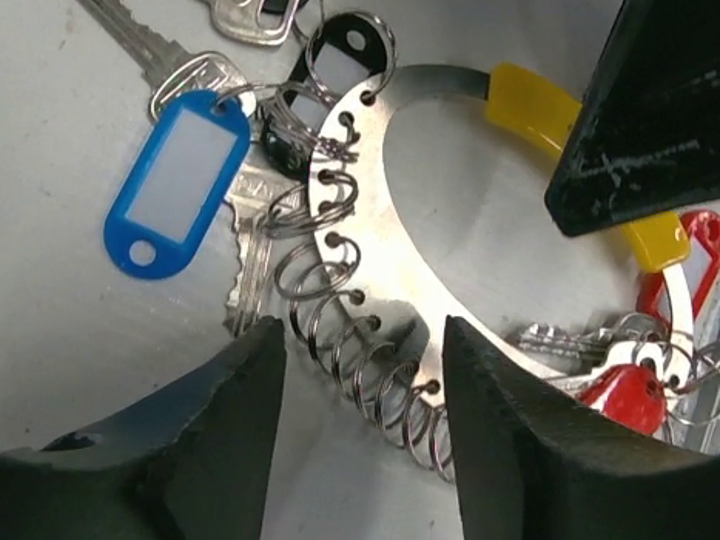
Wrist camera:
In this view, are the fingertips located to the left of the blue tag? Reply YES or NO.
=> NO.
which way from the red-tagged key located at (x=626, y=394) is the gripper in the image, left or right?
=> Left.
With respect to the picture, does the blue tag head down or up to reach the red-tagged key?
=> Down.
